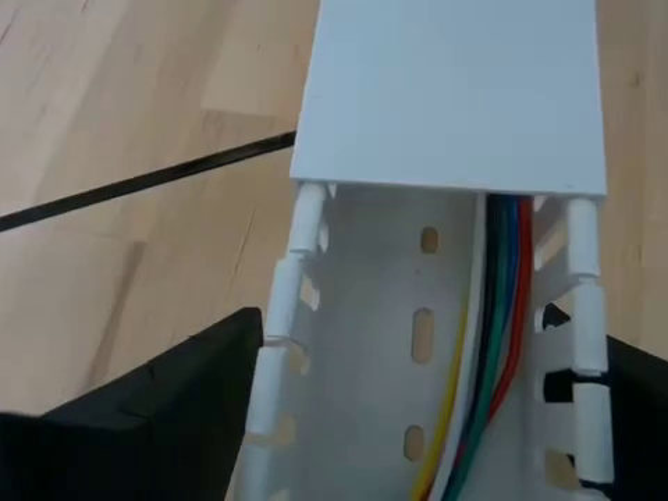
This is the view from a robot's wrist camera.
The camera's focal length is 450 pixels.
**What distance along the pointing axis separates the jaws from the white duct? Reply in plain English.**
Along where the gripper points, the separation between its tips and the white duct is 0.007 m.

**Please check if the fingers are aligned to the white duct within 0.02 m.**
No.

